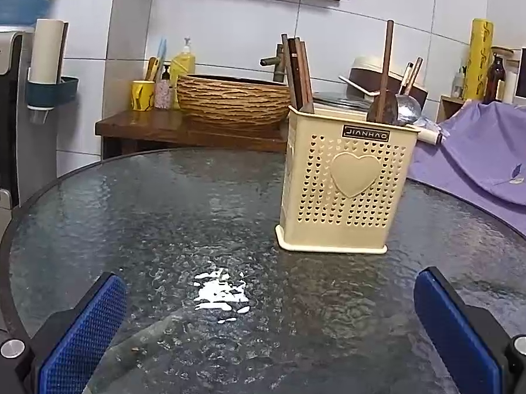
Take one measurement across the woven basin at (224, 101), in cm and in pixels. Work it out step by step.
True size ≈ 14.1 cm
Edge pixels: (229, 126), (234, 78)
Apparent size = √((234 − 229)² + (126 − 78)²) = 48 px
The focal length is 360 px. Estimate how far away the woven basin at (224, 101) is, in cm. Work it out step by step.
Depth = focal length × true size / apparent size = 360 × 14.1 / 48 = 105.8 cm
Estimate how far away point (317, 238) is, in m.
0.404
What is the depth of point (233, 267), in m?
0.354
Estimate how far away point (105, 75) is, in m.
0.978
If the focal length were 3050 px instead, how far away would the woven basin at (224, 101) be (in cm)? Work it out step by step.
Depth = focal length × true size / apparent size = 3050 × 14.1 / 48 = 895.9 cm
